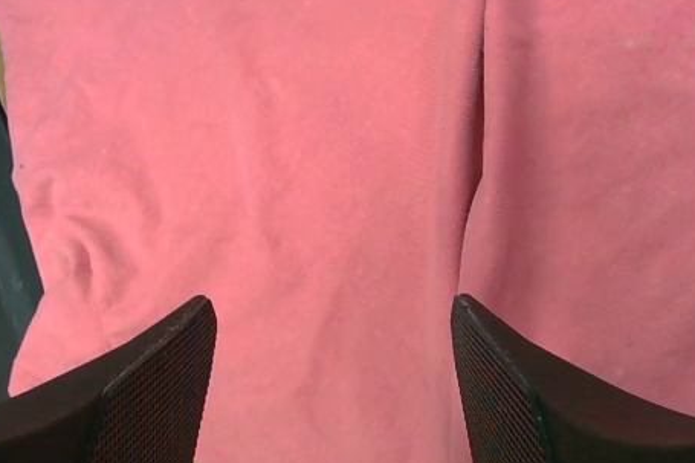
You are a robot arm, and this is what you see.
Right now, the pink fabric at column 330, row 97 is 15.1 centimetres from the gripper tips.
